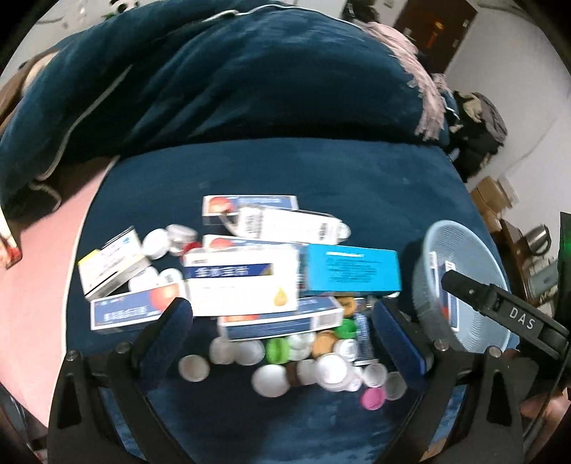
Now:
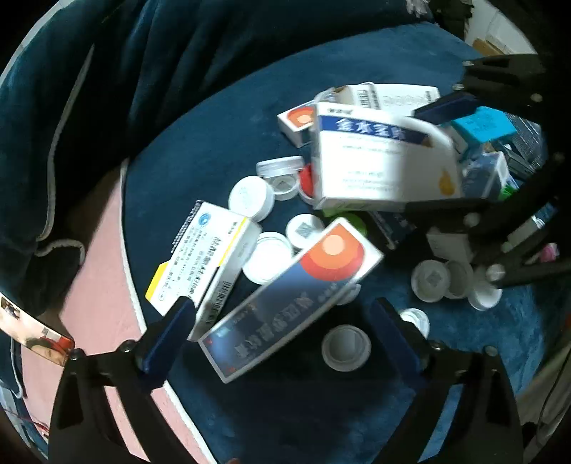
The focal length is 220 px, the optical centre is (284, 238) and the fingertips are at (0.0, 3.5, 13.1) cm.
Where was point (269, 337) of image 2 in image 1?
[120, 318]
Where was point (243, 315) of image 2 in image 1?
[115, 300]
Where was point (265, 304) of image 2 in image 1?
[126, 301]
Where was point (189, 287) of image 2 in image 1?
[100, 272]
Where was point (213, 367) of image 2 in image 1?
[91, 318]
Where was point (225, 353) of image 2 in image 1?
[100, 314]
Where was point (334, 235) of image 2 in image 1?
[171, 287]
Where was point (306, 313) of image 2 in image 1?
[139, 317]
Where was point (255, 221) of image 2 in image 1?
[148, 258]
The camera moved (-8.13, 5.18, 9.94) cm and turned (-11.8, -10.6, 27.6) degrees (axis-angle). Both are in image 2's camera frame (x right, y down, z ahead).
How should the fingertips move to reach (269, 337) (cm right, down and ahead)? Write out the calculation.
Same point in image 1: (120, 318)
Lens distortion: too large to triangulate
Estimated depth: about 12.0 cm
Right of the camera: about -0.9 cm
Down from the camera: about 5.8 cm
From the fingertips = (right, down, depth) - fingertips = (-0.9, 5.8, 12.0) - (0.0, 3.5, 13.1) = (-0.9, 2.3, -1.1) cm
Would closing now pinch that exact spot? no
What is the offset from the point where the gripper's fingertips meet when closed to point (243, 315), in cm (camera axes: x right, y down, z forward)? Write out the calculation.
Same point in image 1: (115, 300)
Lens distortion: too large to triangulate
Estimated depth: about 12.8 cm
Right of the camera: about -2.5 cm
Down from the camera: about 4.8 cm
From the fingertips = (right, down, depth) - fingertips = (-2.5, 4.8, 12.8) - (0.0, 3.5, 13.1) = (-2.5, 1.3, -0.3) cm
Would closing now pinch that exact spot? maybe
